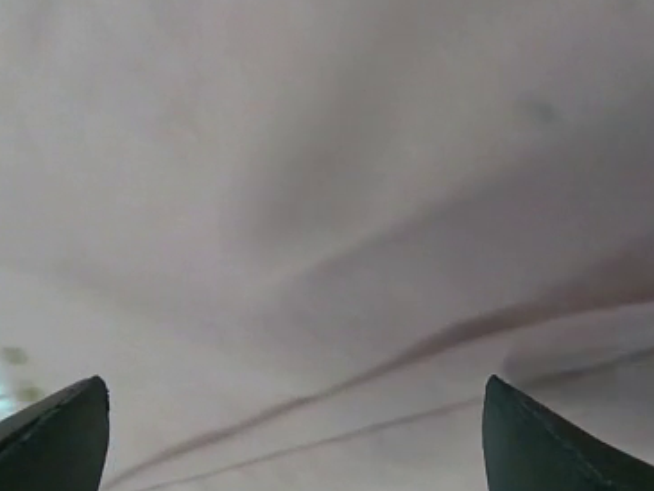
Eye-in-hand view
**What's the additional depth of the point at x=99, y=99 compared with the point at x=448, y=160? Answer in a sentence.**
How much farther the point at x=99, y=99 is than the point at x=448, y=160 from the camera: 1.3 inches.

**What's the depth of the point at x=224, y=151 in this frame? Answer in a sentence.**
The distance from the camera to the point at x=224, y=151 is 6.9 inches.

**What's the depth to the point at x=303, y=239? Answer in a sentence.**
The z-distance from the camera to the point at x=303, y=239 is 6.9 inches.

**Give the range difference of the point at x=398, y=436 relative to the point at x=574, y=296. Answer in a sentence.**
Along the optical axis, the point at x=398, y=436 lies beyond the point at x=574, y=296 by 1.2 inches.

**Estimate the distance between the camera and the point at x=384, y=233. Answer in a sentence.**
The point at x=384, y=233 lies at roughly 6.5 inches from the camera.

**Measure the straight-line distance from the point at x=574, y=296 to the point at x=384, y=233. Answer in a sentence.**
Measured point to point, the point at x=574, y=296 and the point at x=384, y=233 are 1.7 inches apart.

